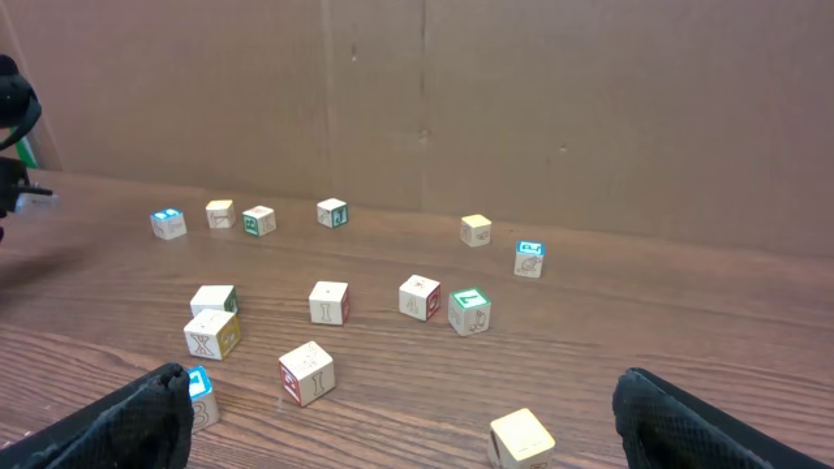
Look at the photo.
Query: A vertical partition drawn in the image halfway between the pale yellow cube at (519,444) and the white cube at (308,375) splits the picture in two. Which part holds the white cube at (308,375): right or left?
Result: left
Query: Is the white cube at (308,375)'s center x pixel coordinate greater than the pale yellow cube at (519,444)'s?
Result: no
